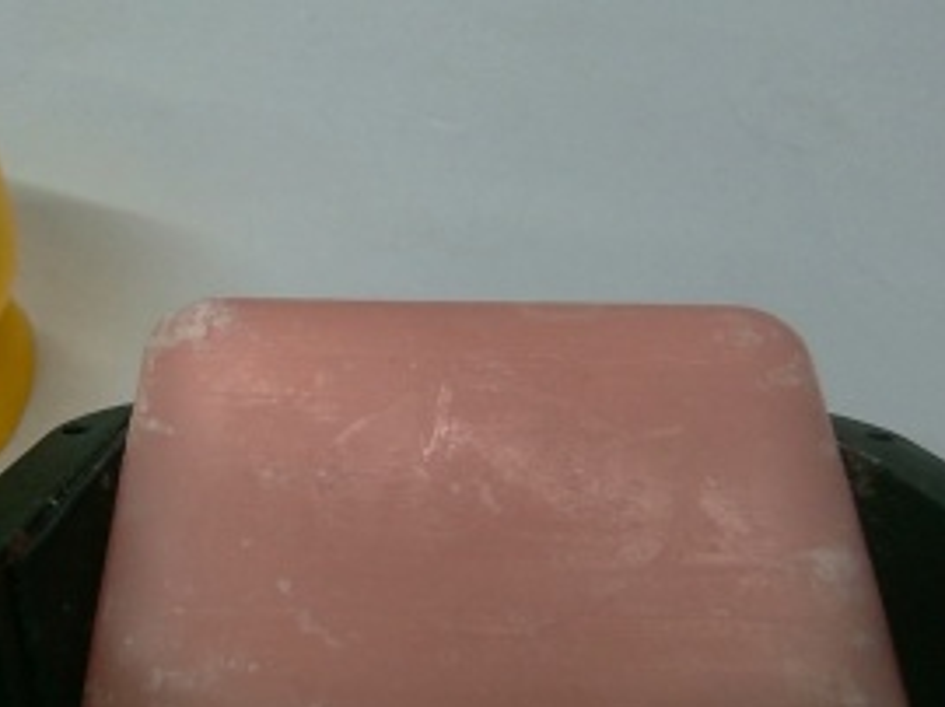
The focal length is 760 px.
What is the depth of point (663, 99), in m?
0.201
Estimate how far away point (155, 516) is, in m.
0.074
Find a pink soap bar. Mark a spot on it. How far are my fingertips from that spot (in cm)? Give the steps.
Where the fingertips would meet: pixel (461, 463), depth: about 11.2 cm
Pink soap bar: pixel (488, 579), depth: about 7.0 cm
Forward = object depth - fingertip depth = 7.0 - 11.2 = -4.2 cm
Right of the fingertips: about -0.1 cm
Down from the fingertips: about 0.8 cm
Total distance = sqrt(forward^2 + right^2 + down^2) = sqrt((-4.2)^2 + (-0.1)^2 + 0.8^2) = 4.3 cm
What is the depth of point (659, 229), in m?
0.178
